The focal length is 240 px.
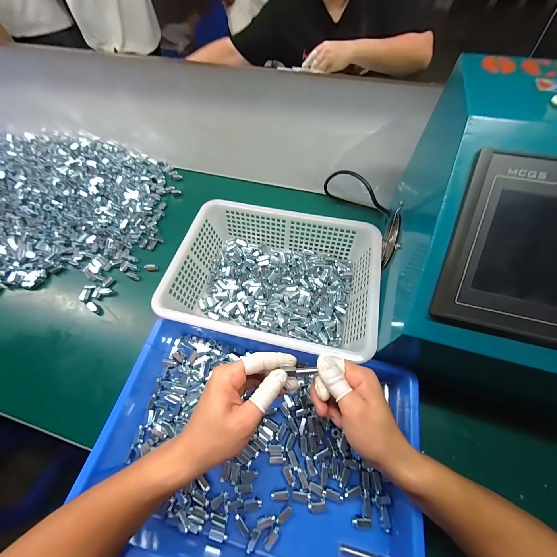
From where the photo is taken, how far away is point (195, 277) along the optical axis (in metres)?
0.42

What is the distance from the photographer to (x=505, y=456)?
445 millimetres

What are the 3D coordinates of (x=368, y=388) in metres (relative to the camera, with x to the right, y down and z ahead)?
(0.088, 0.108, 0.239)

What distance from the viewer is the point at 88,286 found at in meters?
0.45

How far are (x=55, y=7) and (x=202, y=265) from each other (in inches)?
56.70

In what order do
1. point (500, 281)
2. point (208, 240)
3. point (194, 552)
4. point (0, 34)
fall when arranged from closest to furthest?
point (500, 281) → point (194, 552) → point (208, 240) → point (0, 34)

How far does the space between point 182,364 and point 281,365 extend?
19.3 cm

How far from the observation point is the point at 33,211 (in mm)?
508

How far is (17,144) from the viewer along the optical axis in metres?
0.63

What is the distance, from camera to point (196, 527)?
11.16 inches

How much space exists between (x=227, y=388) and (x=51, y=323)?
399mm

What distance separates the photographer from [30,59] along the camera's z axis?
520 millimetres

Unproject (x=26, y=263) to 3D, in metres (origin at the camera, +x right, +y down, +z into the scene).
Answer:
(-0.481, -0.028, 0.461)

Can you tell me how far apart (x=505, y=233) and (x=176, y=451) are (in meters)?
0.34

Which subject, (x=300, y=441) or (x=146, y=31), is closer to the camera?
(x=300, y=441)

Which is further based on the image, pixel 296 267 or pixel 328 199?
pixel 328 199

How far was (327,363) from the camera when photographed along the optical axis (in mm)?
248

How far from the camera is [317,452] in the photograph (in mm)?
319

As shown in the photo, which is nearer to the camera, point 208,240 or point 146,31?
point 208,240

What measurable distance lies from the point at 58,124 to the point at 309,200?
0.67 metres

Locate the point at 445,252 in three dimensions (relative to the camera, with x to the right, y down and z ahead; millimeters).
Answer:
(153, -24, 222)

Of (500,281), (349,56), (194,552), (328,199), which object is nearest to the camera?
(500,281)

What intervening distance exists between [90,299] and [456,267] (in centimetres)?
55.1
